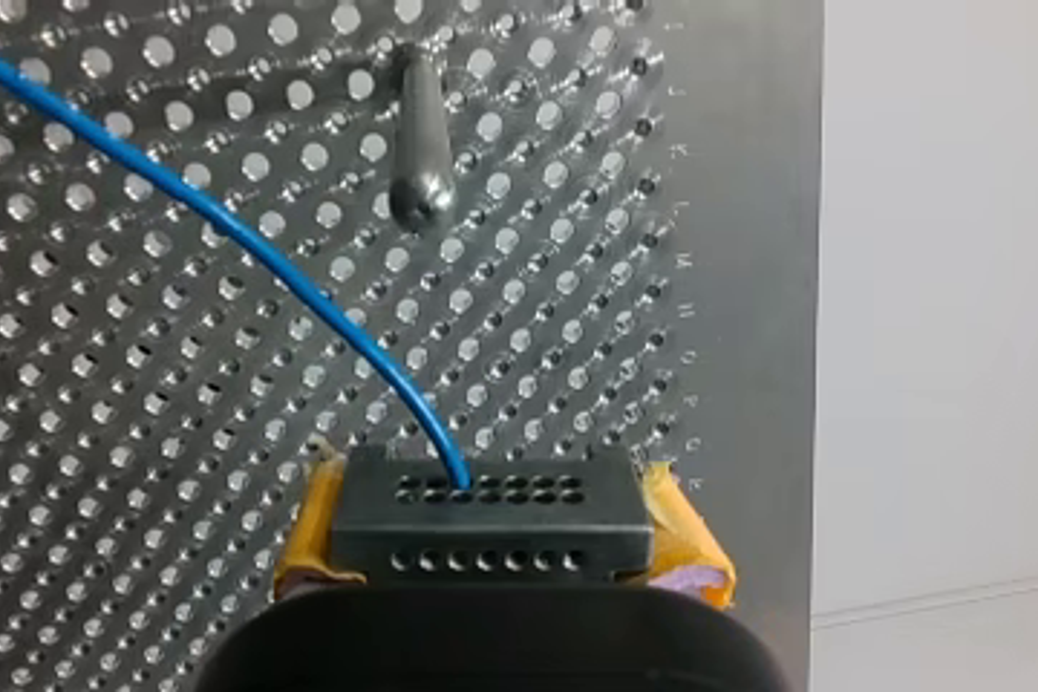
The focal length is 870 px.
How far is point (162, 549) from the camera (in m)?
0.36
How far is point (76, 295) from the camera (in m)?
0.31
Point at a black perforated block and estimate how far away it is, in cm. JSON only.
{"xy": [494, 511], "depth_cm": 11.2}
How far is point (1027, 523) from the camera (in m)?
1.22
